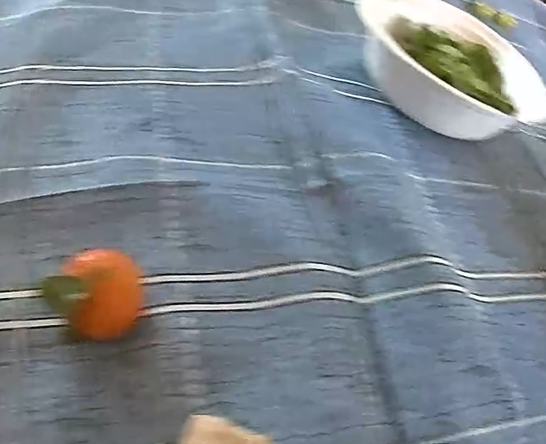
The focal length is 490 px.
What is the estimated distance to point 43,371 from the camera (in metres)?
0.167

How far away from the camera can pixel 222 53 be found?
31.3 centimetres

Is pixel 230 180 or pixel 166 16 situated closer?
pixel 230 180

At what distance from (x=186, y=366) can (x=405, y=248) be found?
126 mm

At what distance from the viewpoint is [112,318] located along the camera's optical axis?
0.172m

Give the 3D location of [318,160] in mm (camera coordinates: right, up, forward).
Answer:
(25, 35, 269)

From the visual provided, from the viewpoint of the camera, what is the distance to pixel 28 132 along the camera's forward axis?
235 mm

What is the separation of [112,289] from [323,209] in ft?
0.391

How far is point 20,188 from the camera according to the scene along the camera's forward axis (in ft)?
0.699

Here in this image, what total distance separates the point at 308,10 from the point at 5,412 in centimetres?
36.3

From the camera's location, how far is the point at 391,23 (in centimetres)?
33.7

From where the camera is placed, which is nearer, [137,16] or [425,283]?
[425,283]

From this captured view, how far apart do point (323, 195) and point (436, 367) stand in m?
0.105

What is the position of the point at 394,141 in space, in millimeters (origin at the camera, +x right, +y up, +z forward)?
(76, 53, 303)

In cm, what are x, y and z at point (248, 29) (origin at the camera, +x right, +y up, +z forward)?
(-1.9, 14.2, 33.6)

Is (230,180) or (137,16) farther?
(137,16)

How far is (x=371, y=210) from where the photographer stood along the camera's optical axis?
0.254 m

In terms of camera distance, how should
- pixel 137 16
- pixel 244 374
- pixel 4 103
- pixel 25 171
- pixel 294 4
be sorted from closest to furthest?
pixel 244 374 < pixel 25 171 < pixel 4 103 < pixel 137 16 < pixel 294 4

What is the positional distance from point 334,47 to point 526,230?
0.192m

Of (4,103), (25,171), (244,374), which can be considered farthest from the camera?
(4,103)

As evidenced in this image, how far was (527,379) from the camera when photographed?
220 mm

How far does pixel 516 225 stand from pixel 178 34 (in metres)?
0.259

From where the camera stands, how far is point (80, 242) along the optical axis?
20.5 centimetres
